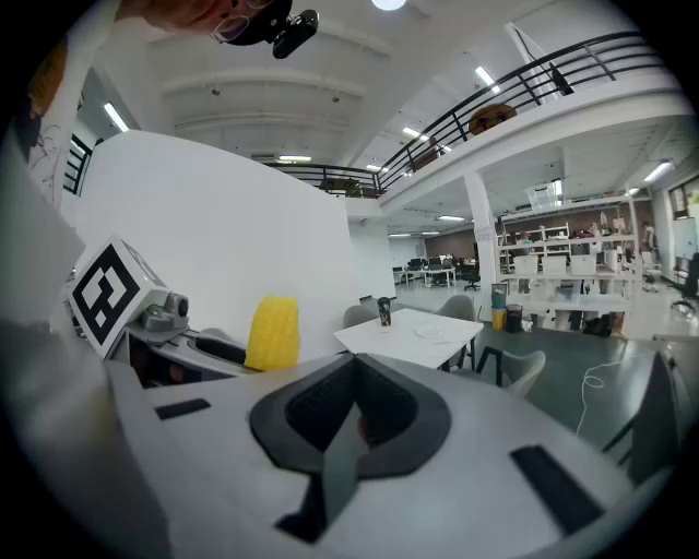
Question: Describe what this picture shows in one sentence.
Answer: A fisheye view from a gripper shows a large, bright indoor workspace with a white table, grey chairs, shelves and a railed upper level.

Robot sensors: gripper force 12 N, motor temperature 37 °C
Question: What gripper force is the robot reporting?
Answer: 12 N

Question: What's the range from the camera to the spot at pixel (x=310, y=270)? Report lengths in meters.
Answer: About 1.70 meters from the camera.

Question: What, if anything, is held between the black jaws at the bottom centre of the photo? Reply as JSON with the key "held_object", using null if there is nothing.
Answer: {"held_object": null}

